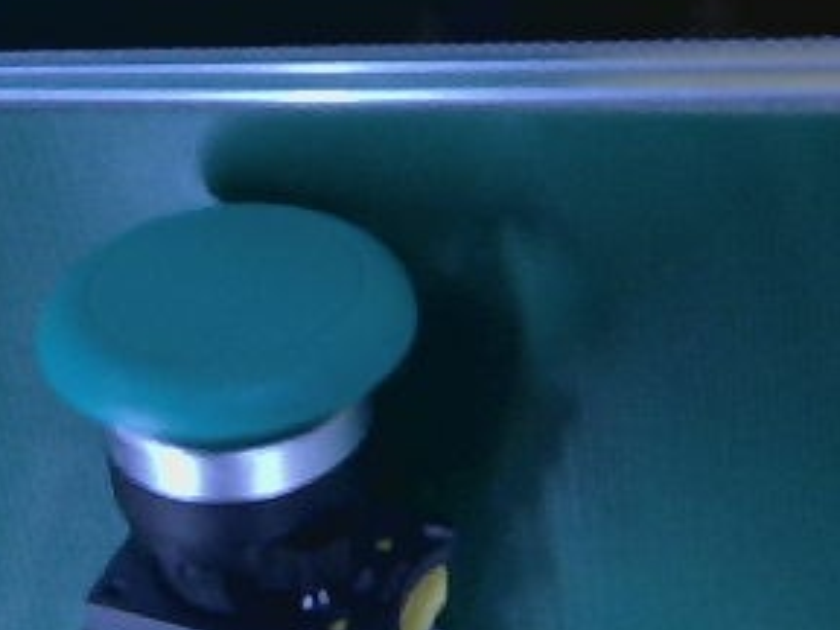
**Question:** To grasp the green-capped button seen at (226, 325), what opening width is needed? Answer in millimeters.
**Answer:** 40 millimeters

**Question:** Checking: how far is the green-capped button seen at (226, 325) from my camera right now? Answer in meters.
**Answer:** 0.145 meters

